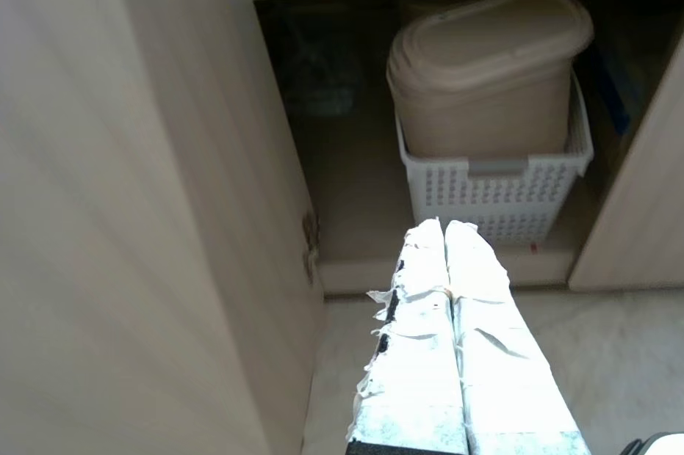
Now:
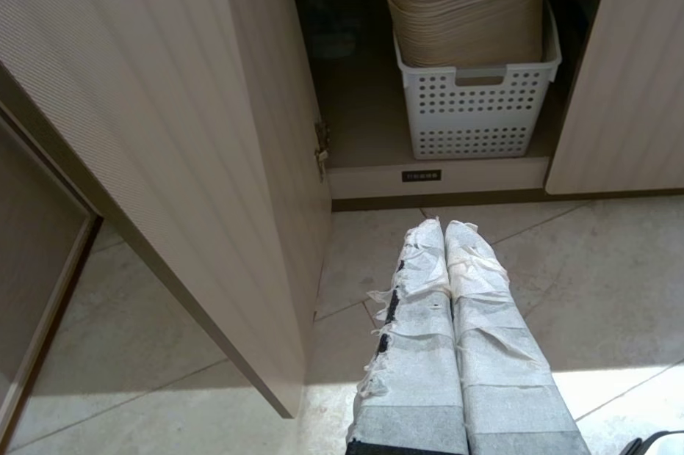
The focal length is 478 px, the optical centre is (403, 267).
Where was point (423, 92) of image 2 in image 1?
[430, 186]
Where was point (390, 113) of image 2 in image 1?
[391, 187]
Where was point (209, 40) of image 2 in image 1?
[144, 227]
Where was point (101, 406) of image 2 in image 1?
out of view
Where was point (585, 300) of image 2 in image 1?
[615, 420]
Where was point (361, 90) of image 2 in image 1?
[359, 158]
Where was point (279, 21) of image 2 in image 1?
[255, 131]
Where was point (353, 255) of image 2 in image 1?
[348, 357]
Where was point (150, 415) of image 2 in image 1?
out of view
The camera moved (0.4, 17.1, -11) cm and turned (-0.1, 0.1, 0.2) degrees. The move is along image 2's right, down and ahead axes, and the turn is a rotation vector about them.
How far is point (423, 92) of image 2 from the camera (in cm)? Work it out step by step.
Match in image 1: (430, 186)
Lens distortion: small
With the camera's turn undone = (430, 186) rotated by (0.1, -0.1, -0.2) degrees = (429, 185)
Shift in y = 185 − 92 = 93 px
Pixels from centre = 185 − 267 = -82 px
Depth = (focal length × move down − pixels from centre × move ahead) / shift = (478 × 17.1 − (-82) × (-11)) / 93 = (8173.8 − 902) / 93 = 7271.8 / 93 = 78.2 cm
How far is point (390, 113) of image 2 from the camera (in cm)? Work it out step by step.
Match in image 1: (391, 187)
Lens distortion: small
With the camera's turn undone = (391, 187) rotated by (0.1, -0.1, -0.2) degrees = (390, 186)
Shift in y = 186 − 113 = 73 px
Pixels from centre = 186 − 267 = -81 px
Depth = (focal length × move down − pixels from centre × move ahead) / shift = (478 × 17.1 − (-81) × (-11)) / 73 = (8173.8 − 891) / 73 = 7282.8 / 73 = 99.8 cm
